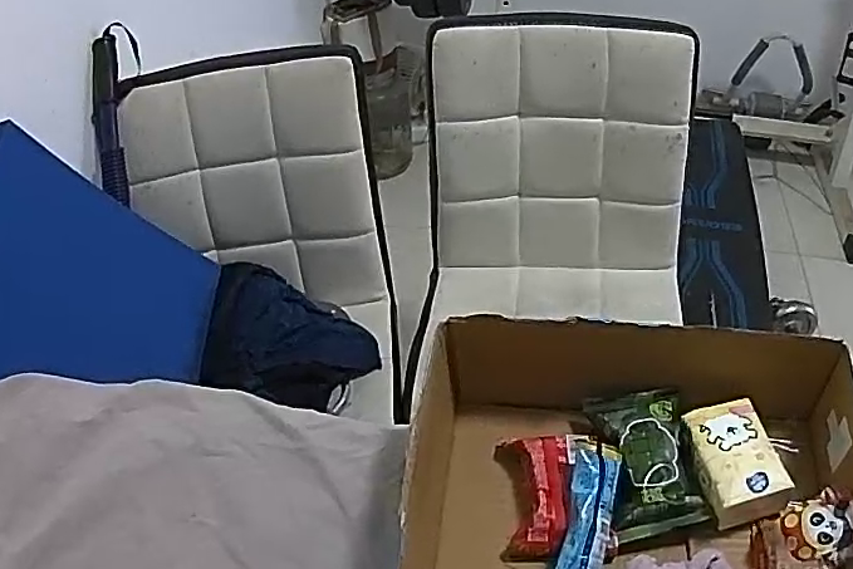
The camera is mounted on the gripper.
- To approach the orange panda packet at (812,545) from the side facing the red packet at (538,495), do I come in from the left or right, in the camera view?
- Left.
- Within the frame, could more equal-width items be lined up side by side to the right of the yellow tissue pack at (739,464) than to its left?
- No.
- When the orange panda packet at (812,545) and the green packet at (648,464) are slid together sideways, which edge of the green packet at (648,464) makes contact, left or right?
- Right.
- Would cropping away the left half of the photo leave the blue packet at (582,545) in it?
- Yes.
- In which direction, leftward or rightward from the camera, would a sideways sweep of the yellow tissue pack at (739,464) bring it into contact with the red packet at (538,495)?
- Leftward.
